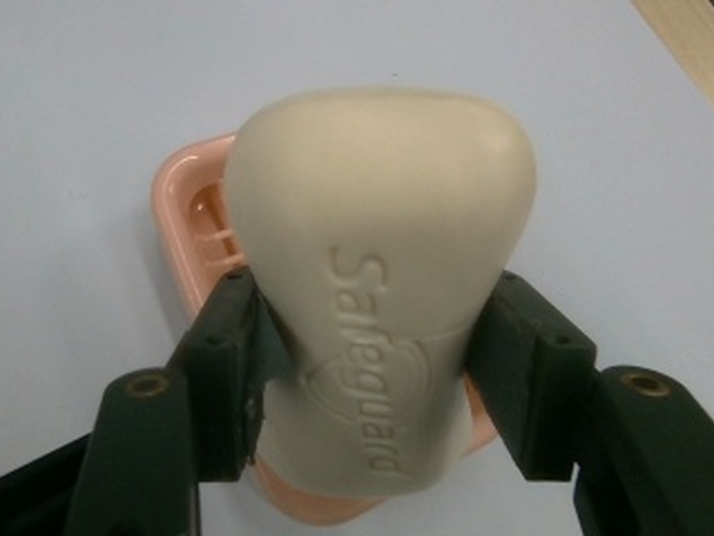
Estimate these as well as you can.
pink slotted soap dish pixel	188,213
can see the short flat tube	no
